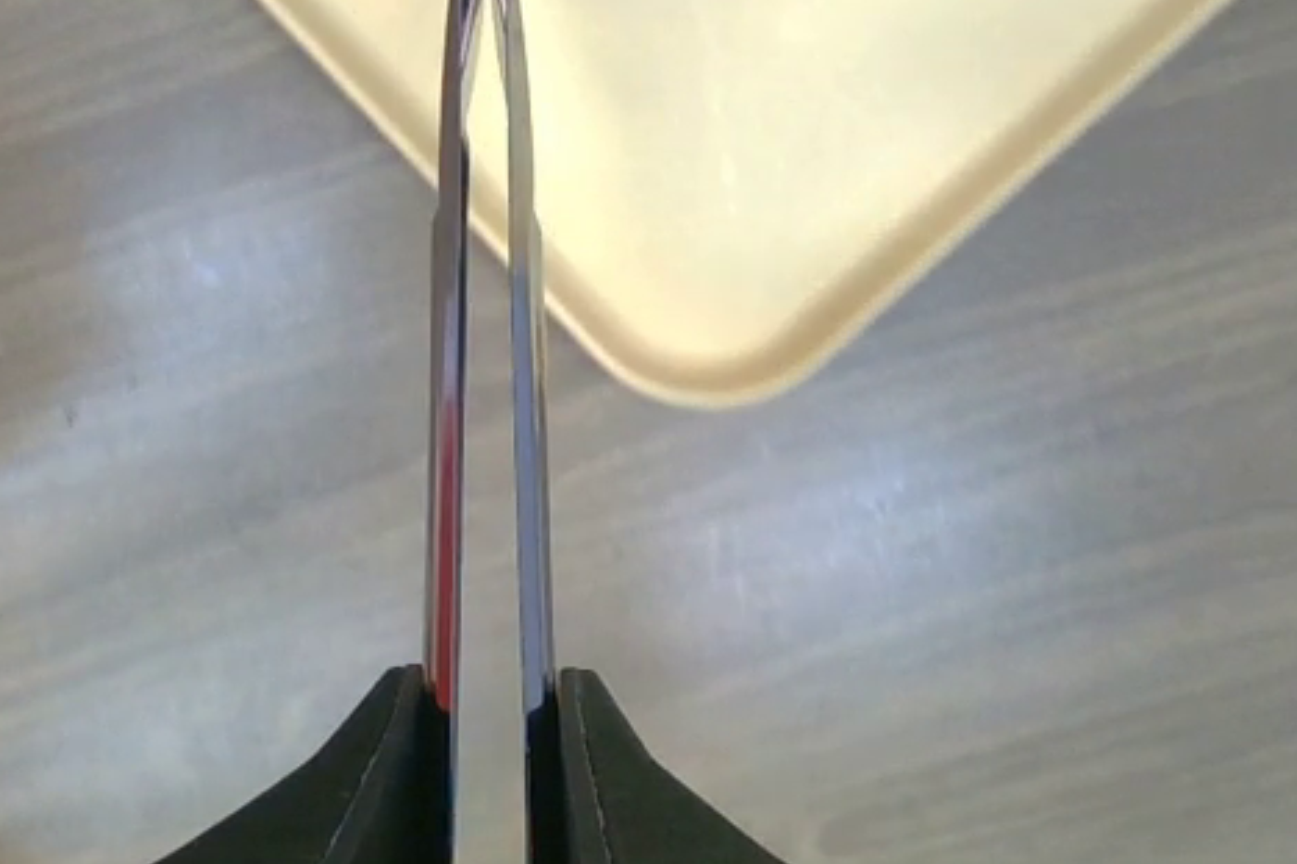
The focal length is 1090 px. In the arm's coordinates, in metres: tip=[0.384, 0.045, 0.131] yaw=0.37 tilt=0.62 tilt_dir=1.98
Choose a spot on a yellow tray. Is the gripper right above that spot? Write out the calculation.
Yellow tray: pixel (798, 76)
Going straight down, the gripper lands at: (525, 517)
Error right in the image ≈ 0.060 m
Error up in the image ≈ 0.096 m
Image right, in the arm's axes = (cos(yaw), sin(yaw)) = (cos(0.37), sin(0.37)) = (0.932, 0.362)
Image up, in the arm's axes = (-sin(yaw), cos(yaw)) = (-0.362, 0.932)
Move = error right × image right + error up × image up = 0.060 × (0.932, 0.362) + 0.096 × (-0.362, 0.932) = (0.021, 0.111) m
Target = tip + move = (0.384, 0.045) + (0.021, 0.111) = (0.405, 0.156) m
Distance to move = √(0.021² + 0.111²) = 0.113 m
Lined up (within 0.02 m)? 0.113 ≥ 0.02, so no
